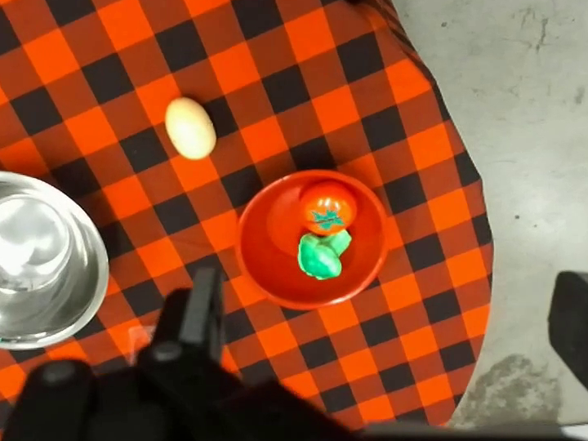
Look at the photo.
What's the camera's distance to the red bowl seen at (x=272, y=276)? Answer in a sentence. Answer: From where the picture was taken, the red bowl seen at (x=272, y=276) is about 655mm away.
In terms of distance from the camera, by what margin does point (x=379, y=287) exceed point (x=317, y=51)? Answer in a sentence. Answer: Point (x=379, y=287) is farther from the camera than point (x=317, y=51) by 110mm.
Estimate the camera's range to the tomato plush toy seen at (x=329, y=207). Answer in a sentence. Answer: As far as I can tell, the tomato plush toy seen at (x=329, y=207) is 630mm from the camera.
